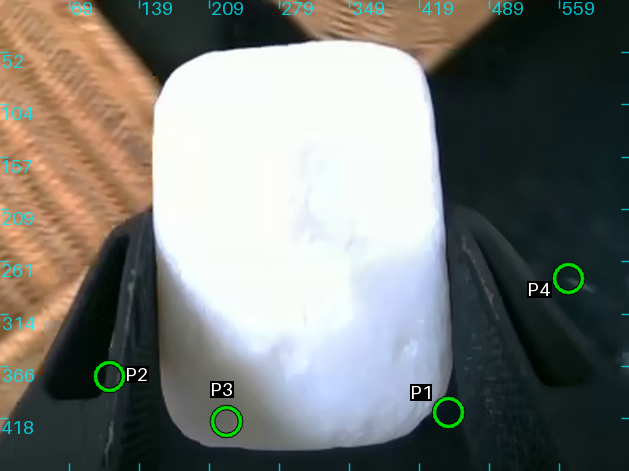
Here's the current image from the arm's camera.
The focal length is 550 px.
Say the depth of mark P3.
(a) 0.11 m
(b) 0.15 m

(a)

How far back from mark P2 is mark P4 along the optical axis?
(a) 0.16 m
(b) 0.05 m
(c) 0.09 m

(a)

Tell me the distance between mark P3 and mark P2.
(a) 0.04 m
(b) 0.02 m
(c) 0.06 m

(a)

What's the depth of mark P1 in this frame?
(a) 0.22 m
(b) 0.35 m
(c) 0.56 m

(a)

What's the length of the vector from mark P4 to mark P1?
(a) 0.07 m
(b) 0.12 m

(a)

